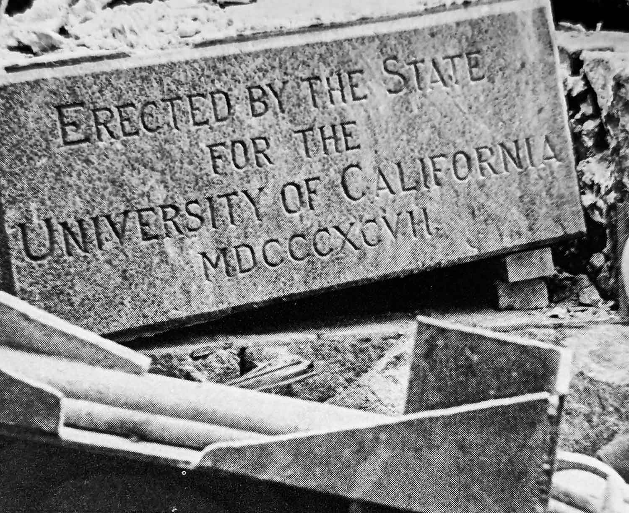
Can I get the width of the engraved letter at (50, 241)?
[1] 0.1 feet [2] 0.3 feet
2

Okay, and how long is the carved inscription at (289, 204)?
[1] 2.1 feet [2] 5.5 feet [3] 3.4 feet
3

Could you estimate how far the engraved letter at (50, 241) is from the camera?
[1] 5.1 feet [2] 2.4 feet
1

